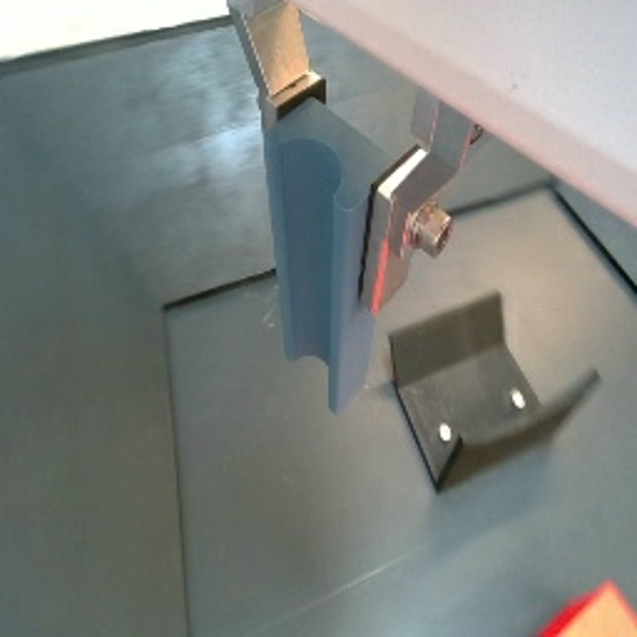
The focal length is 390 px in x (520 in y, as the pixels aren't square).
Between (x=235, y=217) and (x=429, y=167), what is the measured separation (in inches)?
13.28

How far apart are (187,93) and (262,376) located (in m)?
0.232

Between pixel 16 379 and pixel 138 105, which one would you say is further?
pixel 138 105

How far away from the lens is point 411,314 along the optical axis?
1.351 feet

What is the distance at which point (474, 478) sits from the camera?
1.079ft

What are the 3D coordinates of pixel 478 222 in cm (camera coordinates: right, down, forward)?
(20.6, -9.1, 47.6)

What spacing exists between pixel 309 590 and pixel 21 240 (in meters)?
0.311

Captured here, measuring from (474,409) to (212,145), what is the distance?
1.065 ft

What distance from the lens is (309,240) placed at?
0.488ft

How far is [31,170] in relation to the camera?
14.03 inches

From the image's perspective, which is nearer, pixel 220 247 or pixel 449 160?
pixel 449 160

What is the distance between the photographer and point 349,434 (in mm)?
349

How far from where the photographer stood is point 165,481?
314 millimetres

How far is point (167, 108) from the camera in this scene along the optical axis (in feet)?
1.298

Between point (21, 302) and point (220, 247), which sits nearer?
point (21, 302)

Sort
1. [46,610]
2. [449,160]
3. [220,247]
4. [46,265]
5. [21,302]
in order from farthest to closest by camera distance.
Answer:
[220,247], [46,265], [21,302], [46,610], [449,160]

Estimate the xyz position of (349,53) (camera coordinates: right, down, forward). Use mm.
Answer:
(43, -225, 434)

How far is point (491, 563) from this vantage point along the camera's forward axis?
298 millimetres

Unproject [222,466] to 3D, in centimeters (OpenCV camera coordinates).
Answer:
(-7.7, 9.4, 33.6)

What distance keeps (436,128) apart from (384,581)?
269 mm

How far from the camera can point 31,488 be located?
239 millimetres

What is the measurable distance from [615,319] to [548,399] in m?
0.119

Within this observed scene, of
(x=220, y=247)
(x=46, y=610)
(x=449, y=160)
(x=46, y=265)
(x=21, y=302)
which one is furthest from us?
(x=220, y=247)
